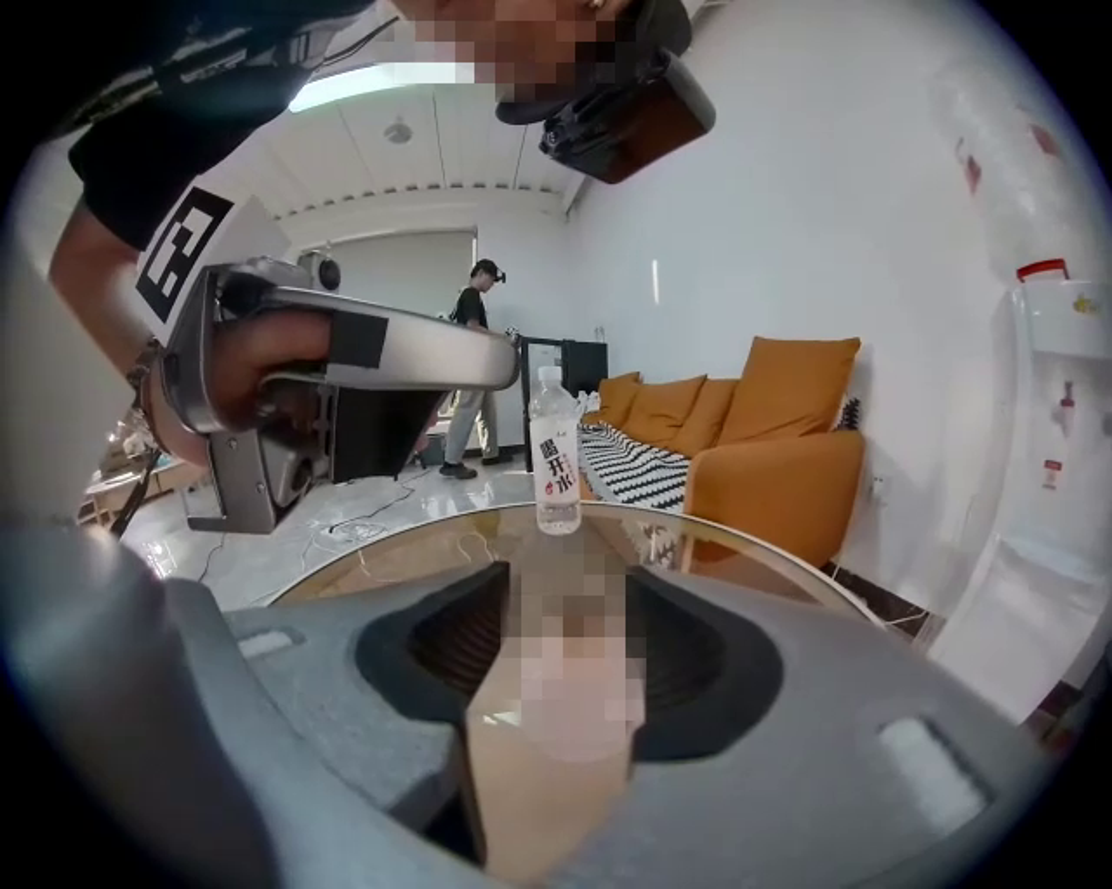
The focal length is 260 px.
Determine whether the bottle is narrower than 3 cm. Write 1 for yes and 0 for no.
0
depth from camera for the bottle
The camera is 34.3 cm from the bottle.
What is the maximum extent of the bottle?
Estimated 24.2 cm.
